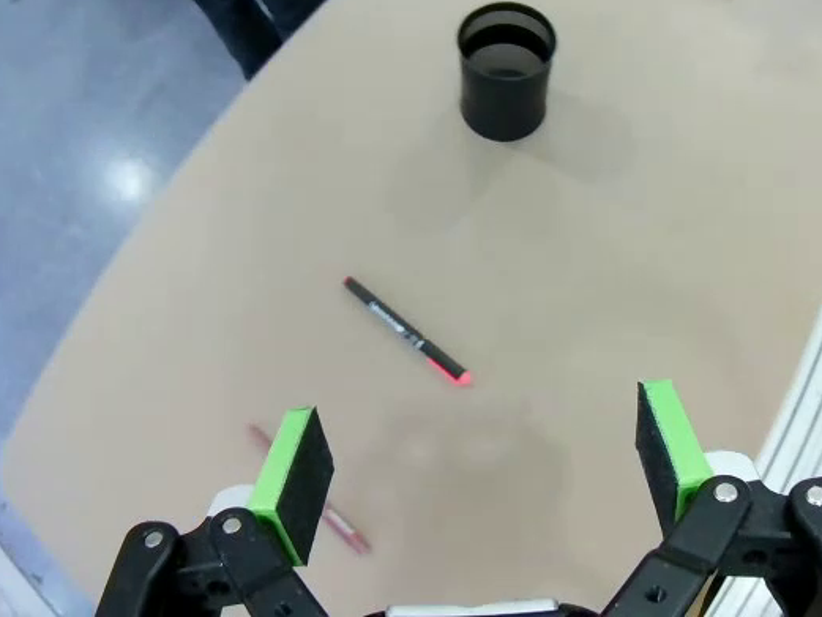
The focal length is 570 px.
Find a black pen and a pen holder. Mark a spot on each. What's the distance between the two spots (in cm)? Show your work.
Black pen: at (369, 300), depth ≈ 47.3 cm
Pen holder: at (507, 41), depth ≈ 49.0 cm
Offset across the image ≈ 25.6 cm
Depth offset = 49.0 - 47.3 = 1.7 cm
Total distance = √(offset across the image² + depth offset²) = √(25.6² + 1.7²) = 25.7 cm
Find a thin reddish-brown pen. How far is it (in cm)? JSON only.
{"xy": [338, 523], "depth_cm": 41.6}
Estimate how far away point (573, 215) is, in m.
0.504
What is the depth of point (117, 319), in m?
0.477
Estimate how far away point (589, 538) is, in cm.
41.4
